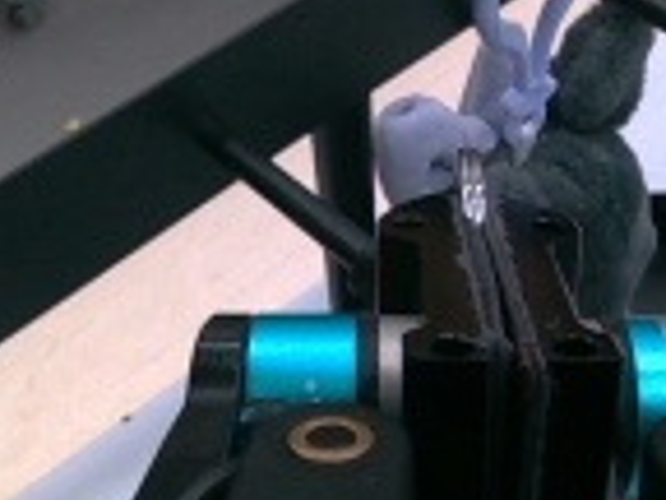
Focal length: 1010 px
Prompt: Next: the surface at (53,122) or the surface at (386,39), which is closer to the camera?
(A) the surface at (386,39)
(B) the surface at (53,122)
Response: A

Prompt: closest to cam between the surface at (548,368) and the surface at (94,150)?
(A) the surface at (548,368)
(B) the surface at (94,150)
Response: A

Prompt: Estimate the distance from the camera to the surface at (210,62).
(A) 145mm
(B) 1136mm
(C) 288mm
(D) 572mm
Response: A

